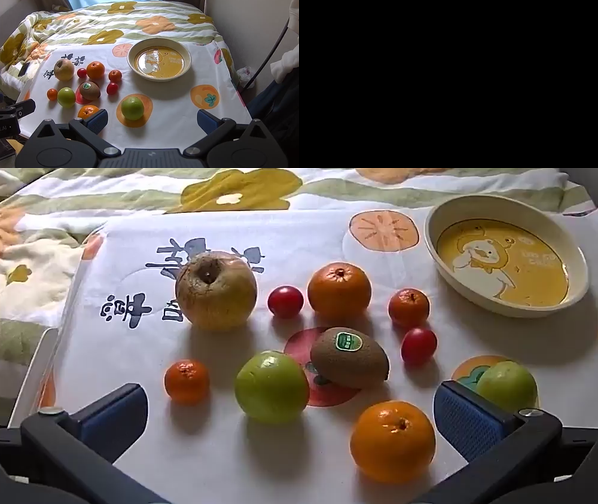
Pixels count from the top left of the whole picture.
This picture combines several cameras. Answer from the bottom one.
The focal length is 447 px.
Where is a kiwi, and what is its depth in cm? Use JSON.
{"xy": [349, 356], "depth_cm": 34.7}
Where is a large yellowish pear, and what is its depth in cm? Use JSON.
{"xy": [214, 290], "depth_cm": 37.2}
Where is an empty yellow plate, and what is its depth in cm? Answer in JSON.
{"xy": [579, 259], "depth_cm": 43.5}
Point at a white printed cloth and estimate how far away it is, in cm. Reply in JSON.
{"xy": [227, 458], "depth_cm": 31.9}
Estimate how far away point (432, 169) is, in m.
0.981
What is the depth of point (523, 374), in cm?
31.5
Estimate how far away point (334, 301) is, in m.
0.397
